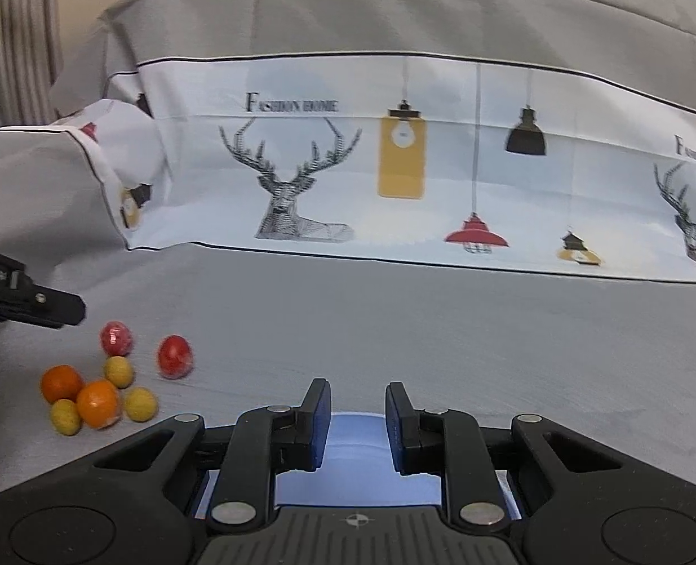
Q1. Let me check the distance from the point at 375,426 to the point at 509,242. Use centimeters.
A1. 33.3 centimeters

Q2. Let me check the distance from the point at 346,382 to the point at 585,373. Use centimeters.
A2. 20.6 centimeters

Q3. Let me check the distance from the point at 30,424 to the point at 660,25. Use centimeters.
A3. 87.7 centimeters

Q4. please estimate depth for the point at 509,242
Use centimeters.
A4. 50.0 centimeters

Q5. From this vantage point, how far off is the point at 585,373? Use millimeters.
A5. 316 millimeters

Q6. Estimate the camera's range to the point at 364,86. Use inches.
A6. 20.4 inches

